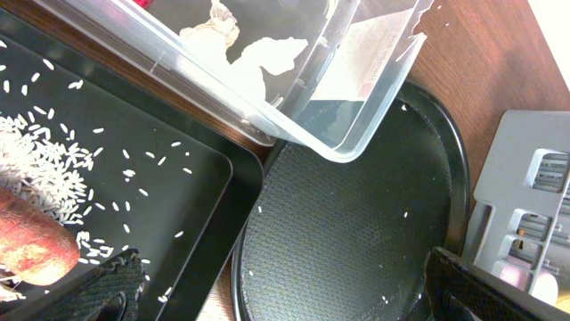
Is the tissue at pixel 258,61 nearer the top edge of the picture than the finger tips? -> Yes.
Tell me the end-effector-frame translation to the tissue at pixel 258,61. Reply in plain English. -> Roughly 20 mm to the left, 43 mm up and 160 mm forward.
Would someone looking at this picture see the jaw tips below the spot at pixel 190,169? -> Yes.
